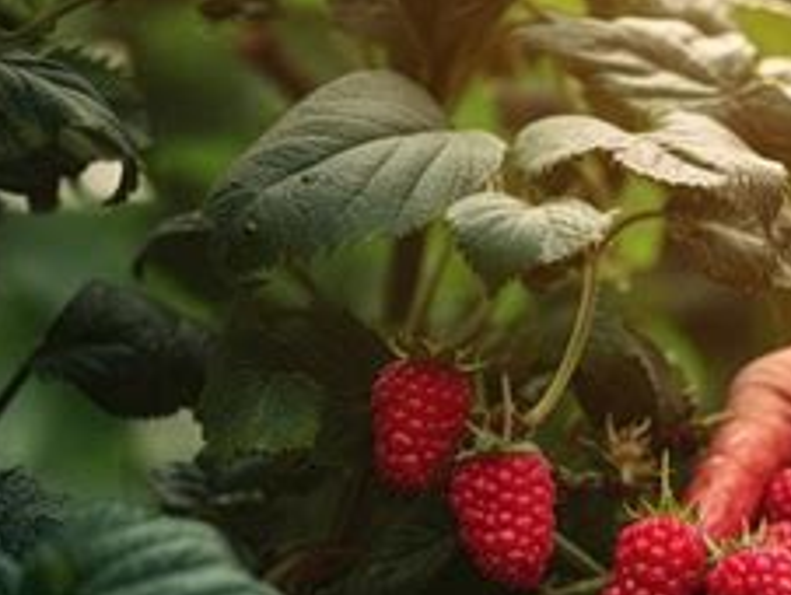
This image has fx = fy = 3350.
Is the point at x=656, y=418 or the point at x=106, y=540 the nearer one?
Of the two, the point at x=656, y=418 and the point at x=106, y=540, the one nearest the camera is the point at x=106, y=540.
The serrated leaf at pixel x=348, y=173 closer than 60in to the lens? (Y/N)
Y
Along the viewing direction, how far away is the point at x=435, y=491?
Seen from the camera, the point at x=435, y=491 lies at a depth of 30.5in.
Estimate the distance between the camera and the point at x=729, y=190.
The estimated depth of the point at x=729, y=190 from the camera is 28.8in.
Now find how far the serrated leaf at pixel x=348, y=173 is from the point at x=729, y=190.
The 3D distance between the point at x=729, y=190 and the serrated leaf at pixel x=348, y=173 comes to 3.3in.
